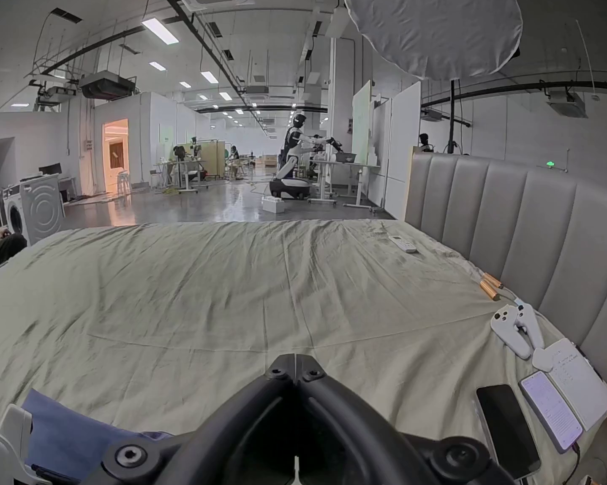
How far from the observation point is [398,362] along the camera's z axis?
328 mm

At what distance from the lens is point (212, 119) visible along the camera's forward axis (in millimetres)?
6632

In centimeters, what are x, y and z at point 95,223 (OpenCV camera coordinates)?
(-357.3, -38.2, 310.5)

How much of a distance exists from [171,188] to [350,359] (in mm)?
6358

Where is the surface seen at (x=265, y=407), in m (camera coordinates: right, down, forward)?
(-0.012, 0.051, 0.063)

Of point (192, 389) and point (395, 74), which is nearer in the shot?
point (192, 389)

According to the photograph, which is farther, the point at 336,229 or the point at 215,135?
the point at 215,135

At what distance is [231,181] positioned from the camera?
6.622 metres

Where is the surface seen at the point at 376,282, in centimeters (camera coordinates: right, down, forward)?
(18.0, 9.7, 57.1)

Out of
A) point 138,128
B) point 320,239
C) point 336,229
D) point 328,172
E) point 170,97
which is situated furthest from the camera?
point 170,97

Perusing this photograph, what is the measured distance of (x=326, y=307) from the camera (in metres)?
0.469

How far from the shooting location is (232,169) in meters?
6.709

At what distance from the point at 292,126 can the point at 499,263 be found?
156.52 inches

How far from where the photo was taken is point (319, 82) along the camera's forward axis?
20.616 ft

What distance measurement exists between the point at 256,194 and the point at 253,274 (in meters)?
4.437

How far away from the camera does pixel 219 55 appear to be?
5471 millimetres

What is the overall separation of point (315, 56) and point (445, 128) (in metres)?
5.433

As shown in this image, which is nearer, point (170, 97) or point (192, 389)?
point (192, 389)

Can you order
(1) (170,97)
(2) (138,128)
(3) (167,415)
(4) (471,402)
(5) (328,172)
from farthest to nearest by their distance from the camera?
(1) (170,97)
(2) (138,128)
(5) (328,172)
(4) (471,402)
(3) (167,415)

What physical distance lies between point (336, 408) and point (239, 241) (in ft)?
2.561

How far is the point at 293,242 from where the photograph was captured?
0.813m

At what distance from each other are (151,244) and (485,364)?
3.250ft

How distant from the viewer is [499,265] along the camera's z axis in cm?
55.4
